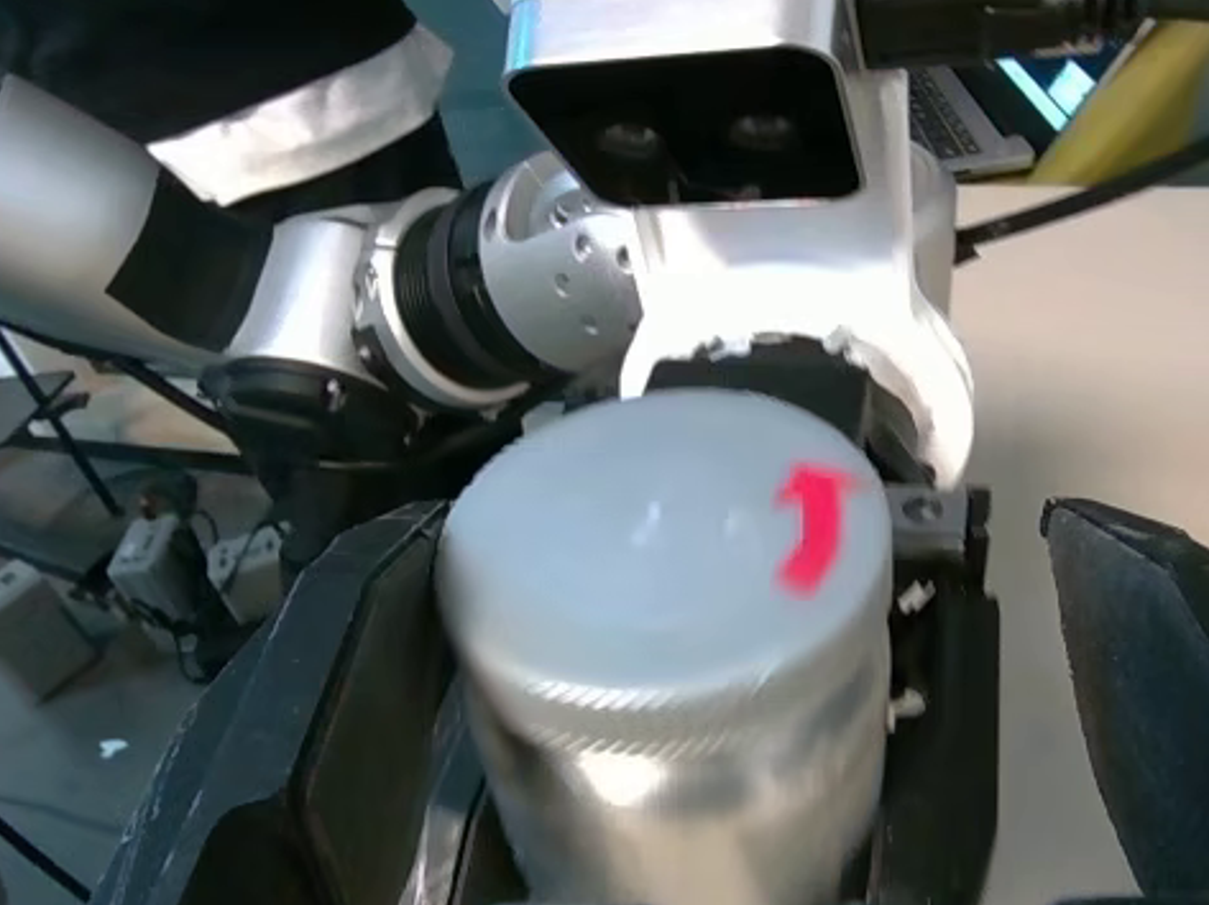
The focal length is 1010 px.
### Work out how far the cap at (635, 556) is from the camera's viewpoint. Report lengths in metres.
0.112 metres

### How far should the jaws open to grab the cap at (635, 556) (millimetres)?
51 millimetres

